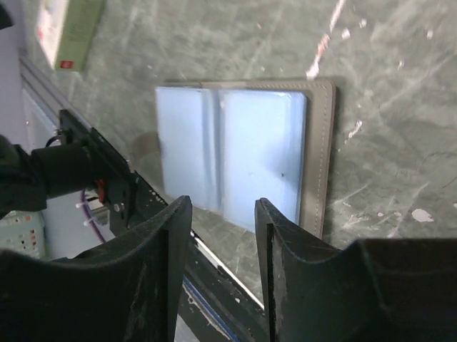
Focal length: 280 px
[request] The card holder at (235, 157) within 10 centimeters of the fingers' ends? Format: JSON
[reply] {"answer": true}
